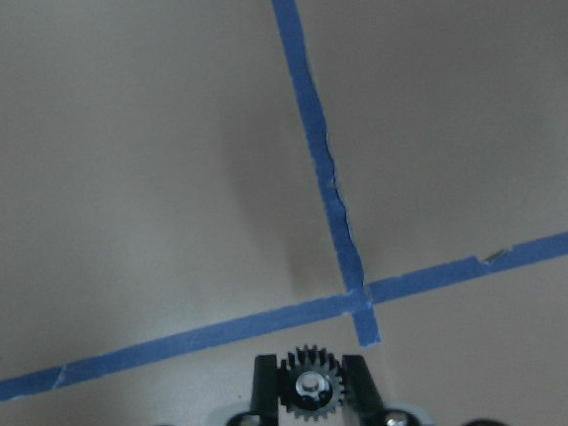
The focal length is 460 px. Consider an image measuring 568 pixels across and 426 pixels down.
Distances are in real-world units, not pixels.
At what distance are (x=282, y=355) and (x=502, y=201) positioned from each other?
4.68 inches

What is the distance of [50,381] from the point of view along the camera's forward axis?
0.206 m

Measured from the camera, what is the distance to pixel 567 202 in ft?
0.670

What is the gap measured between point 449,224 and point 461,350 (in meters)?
0.058

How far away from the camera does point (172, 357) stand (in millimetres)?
206

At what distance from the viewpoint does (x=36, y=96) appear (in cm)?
19.8

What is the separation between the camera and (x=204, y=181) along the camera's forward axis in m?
0.201

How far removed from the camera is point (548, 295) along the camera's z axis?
0.206m

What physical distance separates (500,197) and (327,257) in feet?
0.263

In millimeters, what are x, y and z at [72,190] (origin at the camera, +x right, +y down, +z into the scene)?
(-93, -10, 201)

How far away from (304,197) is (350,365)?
0.079 m

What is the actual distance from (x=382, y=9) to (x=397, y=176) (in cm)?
7.2

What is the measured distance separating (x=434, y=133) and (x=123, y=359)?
17.1 centimetres

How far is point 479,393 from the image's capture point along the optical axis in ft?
0.684

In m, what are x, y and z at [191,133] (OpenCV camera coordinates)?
(-0.040, -0.035, 0.200)

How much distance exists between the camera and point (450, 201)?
203 mm

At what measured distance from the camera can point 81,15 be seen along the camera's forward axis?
197 millimetres

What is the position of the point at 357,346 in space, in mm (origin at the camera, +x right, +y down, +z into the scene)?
(33, 60, 206)
